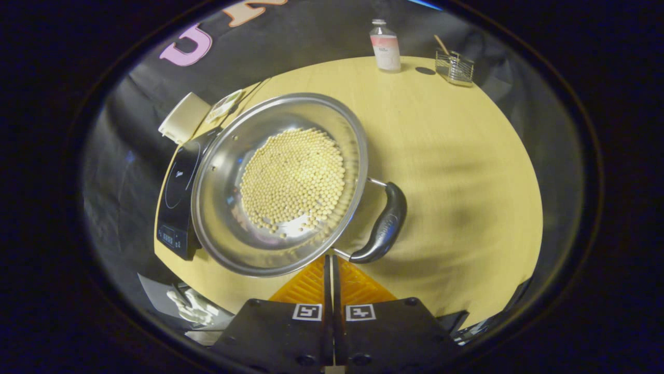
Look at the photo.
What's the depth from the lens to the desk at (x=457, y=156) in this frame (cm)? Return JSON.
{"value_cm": 19.2}
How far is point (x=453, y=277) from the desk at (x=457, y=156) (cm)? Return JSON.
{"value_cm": 19.1}
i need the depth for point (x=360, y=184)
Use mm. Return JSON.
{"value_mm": 138}
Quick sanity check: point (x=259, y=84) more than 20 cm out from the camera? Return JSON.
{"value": true}
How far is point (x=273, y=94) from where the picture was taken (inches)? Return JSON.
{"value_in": 15.1}
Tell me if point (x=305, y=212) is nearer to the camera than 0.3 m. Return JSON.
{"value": true}
